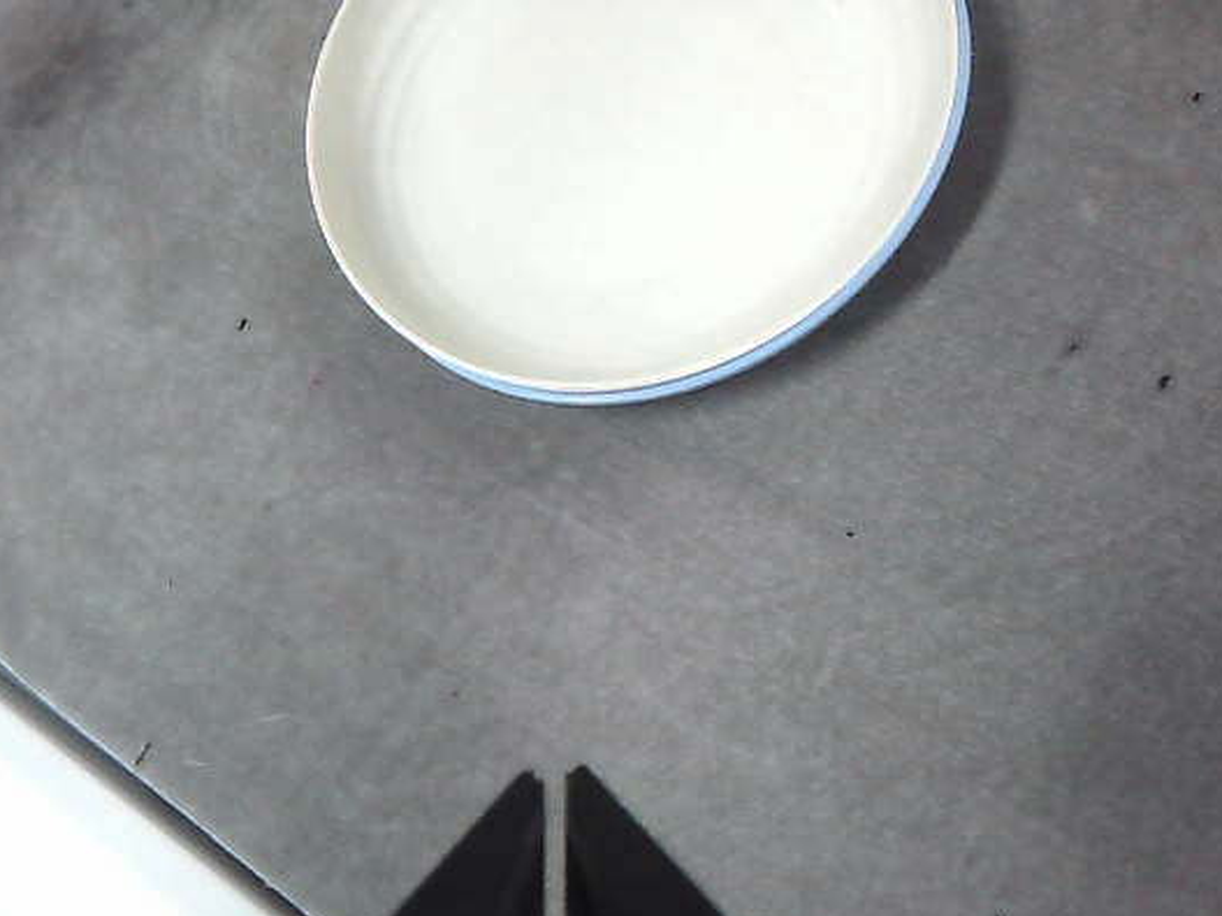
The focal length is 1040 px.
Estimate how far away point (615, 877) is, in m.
0.094
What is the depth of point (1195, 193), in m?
0.288
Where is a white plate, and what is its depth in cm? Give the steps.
Location: (624, 175)
Opposite edges: (314, 202), (928, 202)
Span in pixels = 928 - 314 = 614 px
Actual span ~ 19.1 cm
Depth = focal length * actual span / span in pixels = 1040 * 19.1 / 614 = 32.4 cm
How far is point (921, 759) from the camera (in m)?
0.275
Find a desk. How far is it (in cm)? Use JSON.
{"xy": [903, 699], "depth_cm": 28.0}
